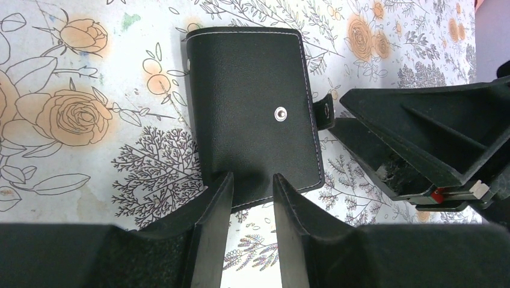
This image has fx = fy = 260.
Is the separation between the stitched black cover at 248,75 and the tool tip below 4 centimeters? no
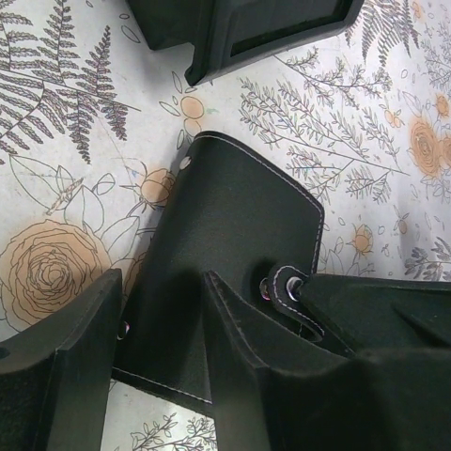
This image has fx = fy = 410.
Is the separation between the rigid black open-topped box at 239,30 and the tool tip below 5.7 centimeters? no
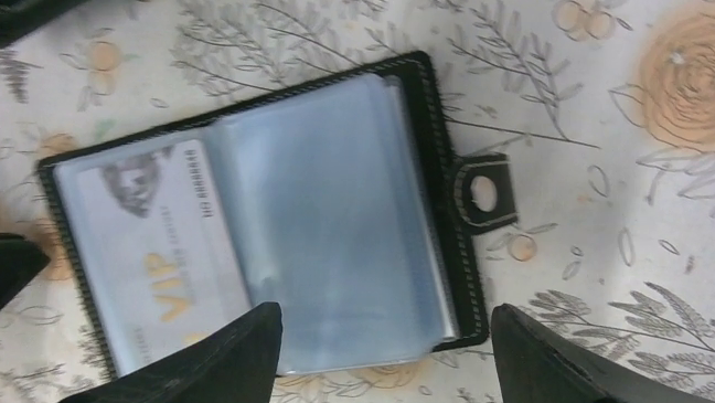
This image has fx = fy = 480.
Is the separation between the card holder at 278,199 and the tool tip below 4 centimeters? no
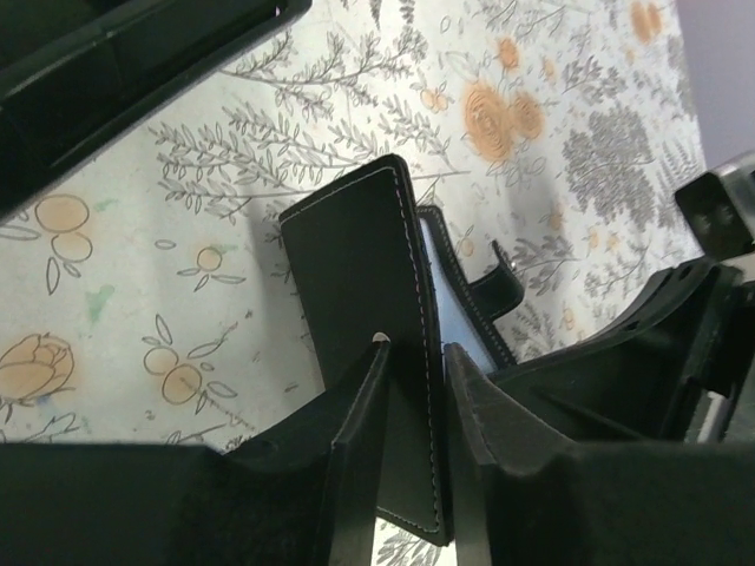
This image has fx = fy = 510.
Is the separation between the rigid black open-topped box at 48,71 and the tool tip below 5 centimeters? no
